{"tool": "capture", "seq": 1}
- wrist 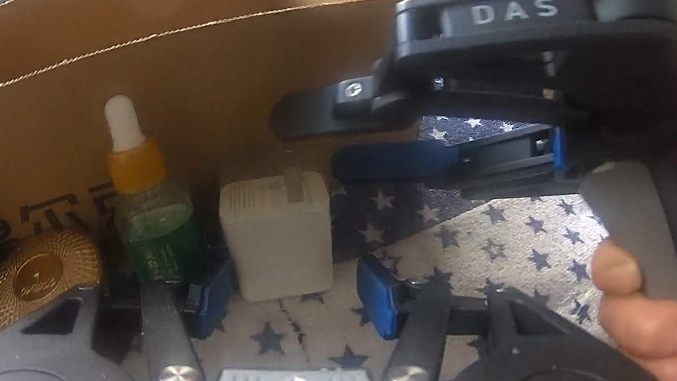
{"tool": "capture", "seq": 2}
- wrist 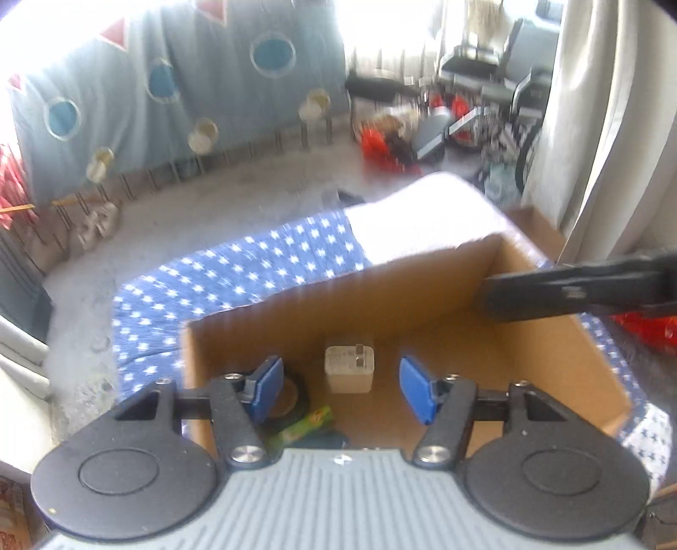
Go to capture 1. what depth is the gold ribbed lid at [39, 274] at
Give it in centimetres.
About 13.1 cm from the camera.
